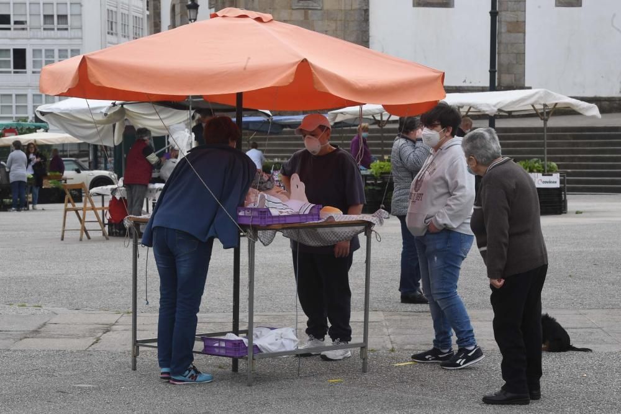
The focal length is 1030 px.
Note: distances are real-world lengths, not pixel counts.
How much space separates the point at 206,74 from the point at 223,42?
1.76 feet

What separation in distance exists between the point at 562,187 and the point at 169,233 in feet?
51.6

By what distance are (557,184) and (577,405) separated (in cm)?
1503

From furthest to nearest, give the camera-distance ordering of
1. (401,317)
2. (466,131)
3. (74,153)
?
1. (74,153)
2. (466,131)
3. (401,317)

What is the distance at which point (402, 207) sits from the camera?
30.0 ft

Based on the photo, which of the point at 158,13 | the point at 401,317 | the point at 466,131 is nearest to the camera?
the point at 401,317

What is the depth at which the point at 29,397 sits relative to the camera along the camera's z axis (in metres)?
6.06

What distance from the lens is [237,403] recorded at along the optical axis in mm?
5902

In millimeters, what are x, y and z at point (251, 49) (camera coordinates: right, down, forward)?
(-348, -936, 6098)

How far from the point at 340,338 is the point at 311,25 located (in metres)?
32.0

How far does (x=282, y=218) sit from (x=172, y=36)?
1.32 meters

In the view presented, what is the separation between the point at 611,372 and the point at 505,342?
1.24 metres

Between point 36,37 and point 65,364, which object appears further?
point 36,37

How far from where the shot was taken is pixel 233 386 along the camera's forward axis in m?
6.38

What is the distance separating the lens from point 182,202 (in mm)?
6285

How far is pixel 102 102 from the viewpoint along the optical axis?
1739cm

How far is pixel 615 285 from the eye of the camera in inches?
417

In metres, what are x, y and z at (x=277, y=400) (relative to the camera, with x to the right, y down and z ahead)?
(-0.19, 1.12, 5.98)

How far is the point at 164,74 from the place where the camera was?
5.82 m

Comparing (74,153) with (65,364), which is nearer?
(65,364)

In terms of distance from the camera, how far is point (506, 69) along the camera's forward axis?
40.1 meters

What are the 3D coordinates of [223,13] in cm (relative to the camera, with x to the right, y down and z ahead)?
(-58, -127, 678)

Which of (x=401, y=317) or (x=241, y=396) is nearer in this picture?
(x=241, y=396)
